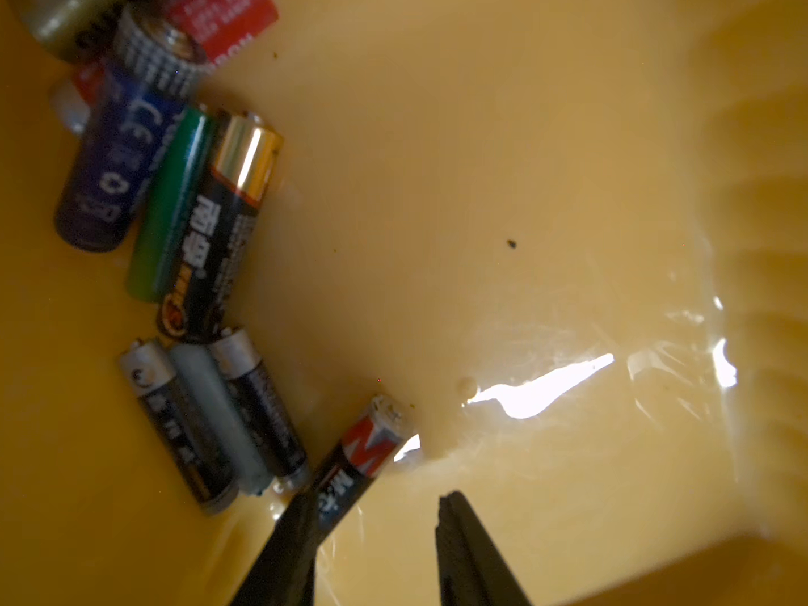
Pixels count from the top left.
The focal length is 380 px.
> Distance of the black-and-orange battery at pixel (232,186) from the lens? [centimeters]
8.0cm
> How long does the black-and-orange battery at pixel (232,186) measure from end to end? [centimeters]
5.0cm
